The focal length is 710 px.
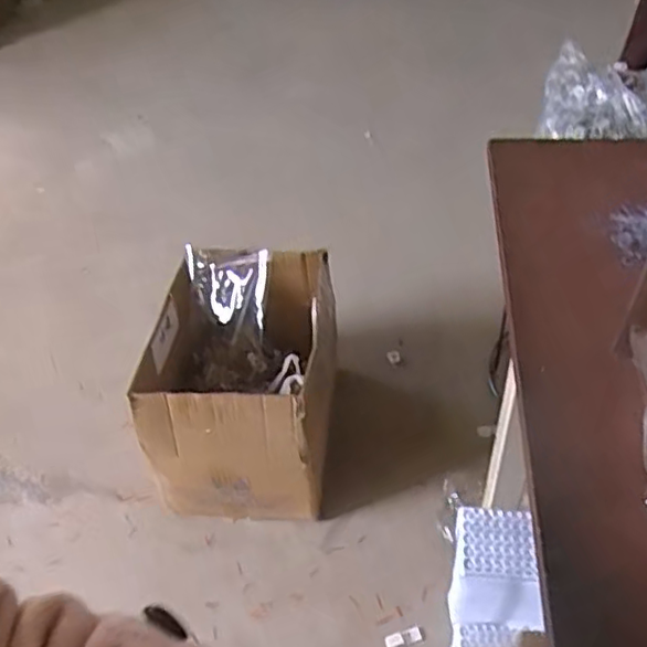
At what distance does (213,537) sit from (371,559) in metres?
0.271

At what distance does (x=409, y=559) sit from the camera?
3.864 feet

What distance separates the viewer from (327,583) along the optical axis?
3.828 ft

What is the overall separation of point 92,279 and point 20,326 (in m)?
0.198

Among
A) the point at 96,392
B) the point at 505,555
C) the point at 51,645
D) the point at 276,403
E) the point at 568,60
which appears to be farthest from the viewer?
the point at 568,60

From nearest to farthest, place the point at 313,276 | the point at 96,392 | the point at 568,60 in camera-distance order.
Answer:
the point at 313,276 < the point at 96,392 < the point at 568,60

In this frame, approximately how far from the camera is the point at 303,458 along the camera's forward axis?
1127 mm

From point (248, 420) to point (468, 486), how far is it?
436 millimetres

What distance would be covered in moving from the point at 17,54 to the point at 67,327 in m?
1.404

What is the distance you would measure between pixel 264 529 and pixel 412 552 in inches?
10.03

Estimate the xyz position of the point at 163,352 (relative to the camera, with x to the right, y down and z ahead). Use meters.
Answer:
(-0.275, 0.051, 1.225)

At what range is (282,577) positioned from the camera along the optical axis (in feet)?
3.855

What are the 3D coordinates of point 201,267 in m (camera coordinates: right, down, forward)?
(-0.220, -0.101, 1.277)

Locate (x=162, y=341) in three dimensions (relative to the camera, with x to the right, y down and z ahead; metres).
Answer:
(-0.276, 0.031, 1.220)

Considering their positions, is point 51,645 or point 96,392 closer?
point 51,645

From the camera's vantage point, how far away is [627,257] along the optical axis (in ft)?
1.985

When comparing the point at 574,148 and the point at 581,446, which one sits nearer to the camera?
the point at 581,446

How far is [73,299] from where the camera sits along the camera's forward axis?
172.5 centimetres

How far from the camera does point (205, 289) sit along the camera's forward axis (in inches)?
50.55

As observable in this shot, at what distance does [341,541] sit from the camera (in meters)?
1.211

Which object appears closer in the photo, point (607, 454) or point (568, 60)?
point (607, 454)

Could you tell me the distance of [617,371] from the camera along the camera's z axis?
500 mm

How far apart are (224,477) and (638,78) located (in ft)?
4.582
